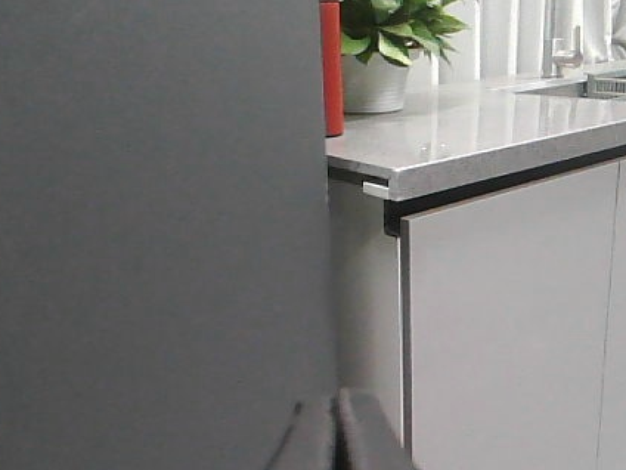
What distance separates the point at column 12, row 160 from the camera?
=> 58.9 centimeters.
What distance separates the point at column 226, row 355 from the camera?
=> 75.7 centimeters.
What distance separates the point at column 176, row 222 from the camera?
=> 69.6 centimeters.
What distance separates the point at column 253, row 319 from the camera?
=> 77.6 centimeters.
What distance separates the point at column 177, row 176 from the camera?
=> 69.1 centimeters.
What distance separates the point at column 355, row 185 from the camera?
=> 100.5 centimeters.
